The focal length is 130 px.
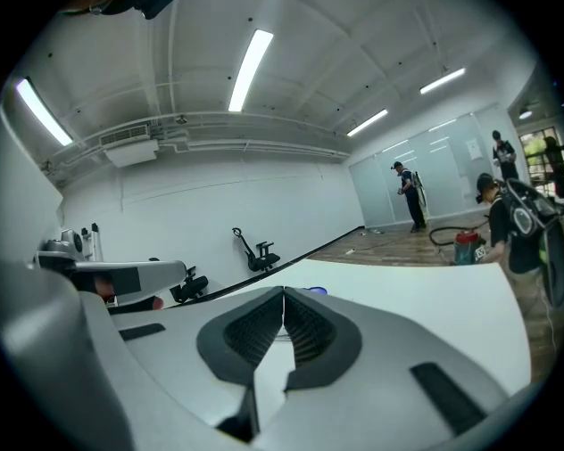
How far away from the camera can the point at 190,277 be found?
5.450 feet

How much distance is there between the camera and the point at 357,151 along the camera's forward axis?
3.789 meters

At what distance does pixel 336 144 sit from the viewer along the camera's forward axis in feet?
13.242

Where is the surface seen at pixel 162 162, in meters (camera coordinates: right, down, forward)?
(-2.391, -1.248, 2.041)

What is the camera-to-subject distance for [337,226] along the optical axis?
375.6 centimetres

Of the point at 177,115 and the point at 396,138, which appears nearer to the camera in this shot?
the point at 177,115

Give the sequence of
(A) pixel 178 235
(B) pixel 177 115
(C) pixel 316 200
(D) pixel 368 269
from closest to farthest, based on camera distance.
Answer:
(D) pixel 368 269 < (B) pixel 177 115 < (A) pixel 178 235 < (C) pixel 316 200

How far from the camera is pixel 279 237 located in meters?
2.934

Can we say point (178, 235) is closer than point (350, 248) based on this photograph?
Yes

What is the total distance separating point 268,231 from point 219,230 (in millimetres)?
972

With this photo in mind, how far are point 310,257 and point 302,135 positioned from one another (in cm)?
334.7

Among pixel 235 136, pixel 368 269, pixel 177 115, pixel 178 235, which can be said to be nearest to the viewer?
pixel 368 269

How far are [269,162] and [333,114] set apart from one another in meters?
2.411

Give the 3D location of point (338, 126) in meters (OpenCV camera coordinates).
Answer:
(1.761, -3.102, 3.447)

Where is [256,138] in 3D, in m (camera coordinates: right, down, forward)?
(-0.585, -1.984, 2.738)

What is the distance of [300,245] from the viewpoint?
3.140 m

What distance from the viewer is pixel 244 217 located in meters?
2.661

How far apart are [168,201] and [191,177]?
642mm

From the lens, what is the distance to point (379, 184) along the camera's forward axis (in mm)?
3487

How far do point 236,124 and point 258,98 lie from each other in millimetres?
749

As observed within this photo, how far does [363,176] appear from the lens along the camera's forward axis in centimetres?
386.6

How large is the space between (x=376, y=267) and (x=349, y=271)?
0.342ft

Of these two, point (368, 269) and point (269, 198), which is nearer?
point (368, 269)
